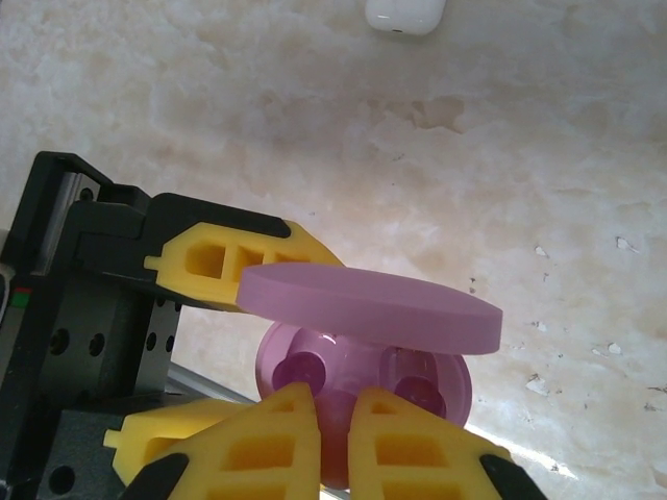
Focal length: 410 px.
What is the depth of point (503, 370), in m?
0.303
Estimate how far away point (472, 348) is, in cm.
7.8
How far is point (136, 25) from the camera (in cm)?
40.5
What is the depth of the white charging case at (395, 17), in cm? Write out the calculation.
Physical span ≈ 5.8 cm
Edge pixels: (365, 17), (441, 17)
Apparent span = 441 − 365 = 76 px
Distance = focal length × physical span ÷ apparent span = 410 × 5.8 ÷ 76 = 31.3 cm
